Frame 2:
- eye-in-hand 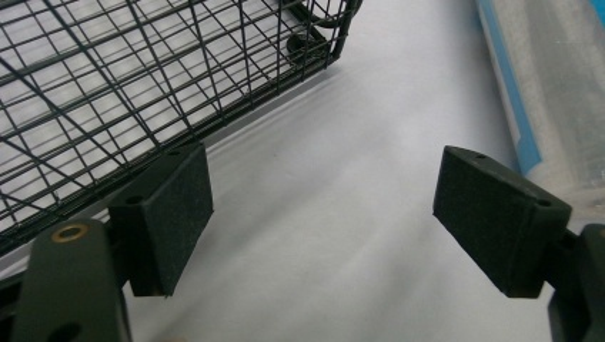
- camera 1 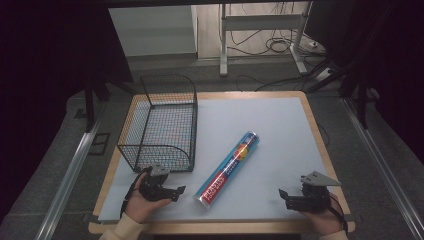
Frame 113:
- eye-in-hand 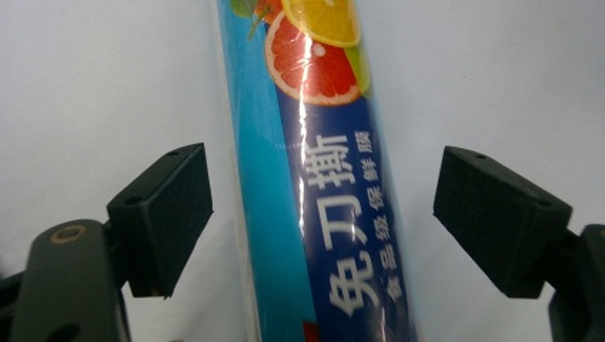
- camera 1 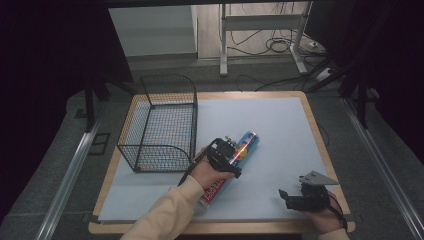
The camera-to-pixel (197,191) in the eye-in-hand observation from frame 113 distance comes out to 0.093 m.
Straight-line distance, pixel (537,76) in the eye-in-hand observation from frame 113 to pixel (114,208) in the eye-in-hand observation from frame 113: 0.196 m.
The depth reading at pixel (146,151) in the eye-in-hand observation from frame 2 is 0.121 m.
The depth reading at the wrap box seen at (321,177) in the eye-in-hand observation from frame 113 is 0.088 m.
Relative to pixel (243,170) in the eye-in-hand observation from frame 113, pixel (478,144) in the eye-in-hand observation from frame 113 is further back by 0.053 m.
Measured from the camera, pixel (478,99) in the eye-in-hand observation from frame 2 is 0.146 m away.
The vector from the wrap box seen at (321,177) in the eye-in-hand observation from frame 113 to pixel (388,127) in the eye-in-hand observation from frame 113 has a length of 0.075 m.
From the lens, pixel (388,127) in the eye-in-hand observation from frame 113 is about 0.149 m away.
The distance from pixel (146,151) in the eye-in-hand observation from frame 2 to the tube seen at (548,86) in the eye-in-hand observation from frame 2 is 0.152 m.
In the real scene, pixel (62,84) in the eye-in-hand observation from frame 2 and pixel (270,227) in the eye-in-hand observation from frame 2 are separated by 0.104 m, point to point.
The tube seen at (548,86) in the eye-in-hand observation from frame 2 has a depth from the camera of 0.110 m.
